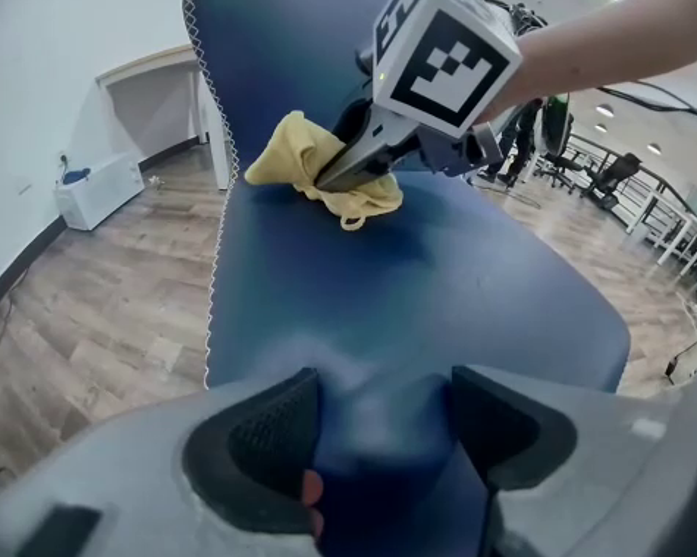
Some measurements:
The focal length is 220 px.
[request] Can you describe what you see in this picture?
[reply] A hand-held gripper with a black-and-white marker cube presses a yellow cloth against a dark blue padded surface, with another gripper's jaws in the foreground and a room with a wood-look floor behind.
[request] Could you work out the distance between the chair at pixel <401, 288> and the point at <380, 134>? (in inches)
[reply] 4.5 in.
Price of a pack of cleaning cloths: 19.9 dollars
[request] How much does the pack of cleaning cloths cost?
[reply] The pack of cleaning cloths costs 19.9 dollars.
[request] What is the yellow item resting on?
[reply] The yellow cloth is resting on the dark blue padded surface.
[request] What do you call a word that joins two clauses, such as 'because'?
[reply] A word that joins two clauses is called a conjunction.
